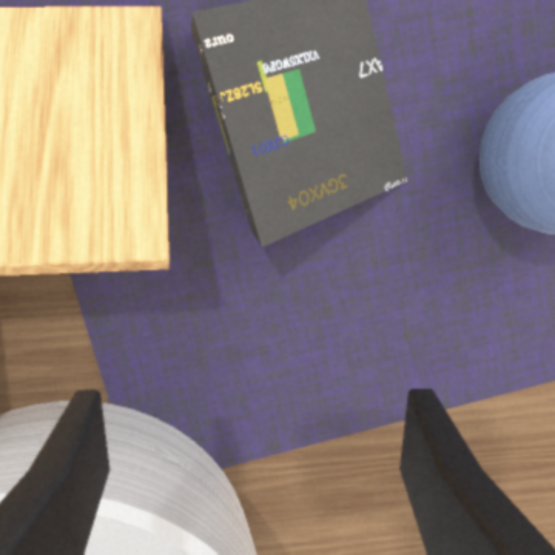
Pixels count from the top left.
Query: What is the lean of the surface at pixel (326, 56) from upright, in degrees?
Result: 60
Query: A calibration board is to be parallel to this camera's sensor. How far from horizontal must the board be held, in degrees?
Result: 16
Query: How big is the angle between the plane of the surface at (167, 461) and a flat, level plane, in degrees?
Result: 87
